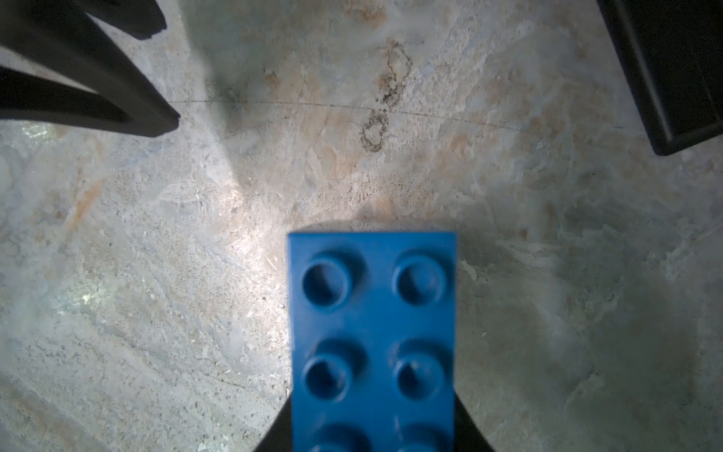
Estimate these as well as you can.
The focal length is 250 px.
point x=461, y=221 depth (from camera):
12.7 centimeters
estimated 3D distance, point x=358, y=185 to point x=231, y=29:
9.8 centimeters
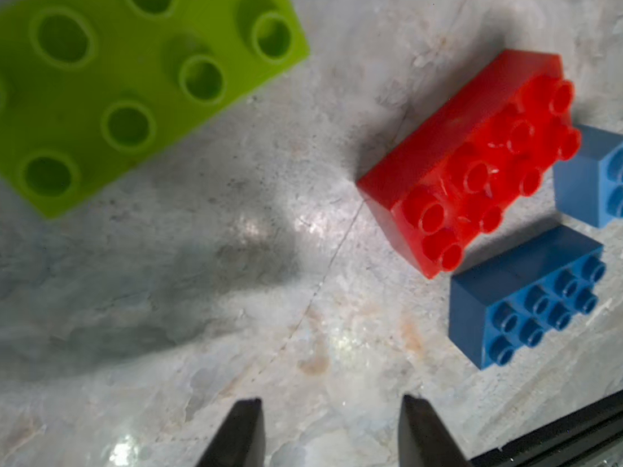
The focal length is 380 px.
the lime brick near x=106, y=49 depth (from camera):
6.7 centimeters
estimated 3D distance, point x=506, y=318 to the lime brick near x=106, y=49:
13.9 centimeters
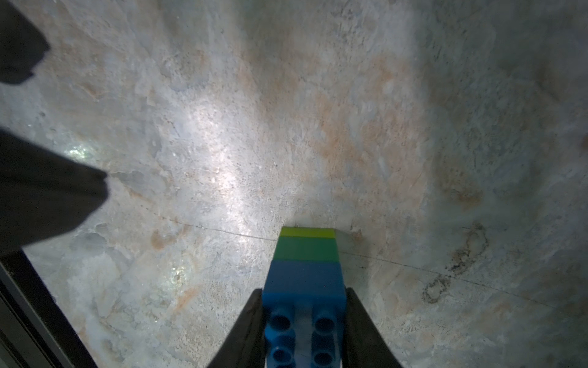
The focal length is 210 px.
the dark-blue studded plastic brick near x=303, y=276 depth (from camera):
9.2 centimeters
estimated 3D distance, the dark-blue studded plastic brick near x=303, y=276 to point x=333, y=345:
2.6 centimeters
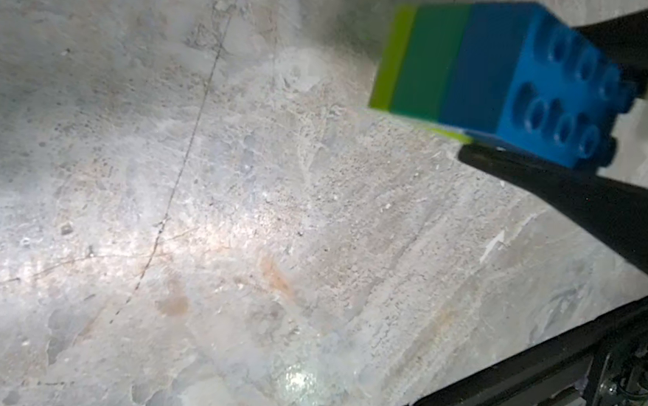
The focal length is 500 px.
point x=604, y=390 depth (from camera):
41.3 centimeters
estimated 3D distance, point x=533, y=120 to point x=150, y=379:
15.6 centimeters
